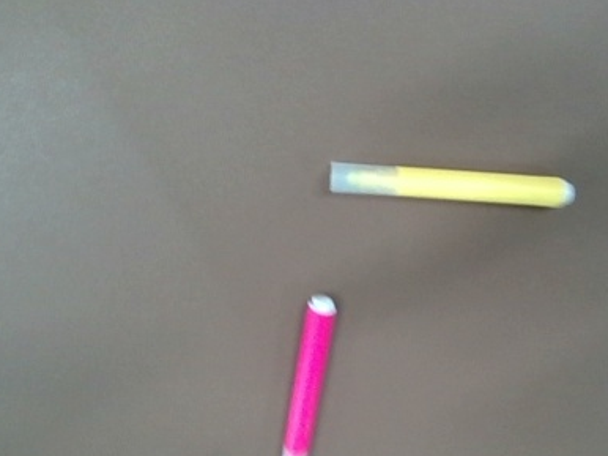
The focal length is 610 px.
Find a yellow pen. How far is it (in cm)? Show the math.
Position in the image: (348, 177)
Endpoints: (331, 176), (573, 193)
Span in pixels = √((573 - 331)² + (193 - 176)²) = 243 px
Physical span ≈ 13.3 cm
Distance from the camera = focal length · physical span / span in pixels = 610 · 13.3 / 243 = 33.4 cm
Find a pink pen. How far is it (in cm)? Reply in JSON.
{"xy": [320, 313], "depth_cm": 34.3}
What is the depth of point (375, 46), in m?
0.306
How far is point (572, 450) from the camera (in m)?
0.398
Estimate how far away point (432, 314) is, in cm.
35.7
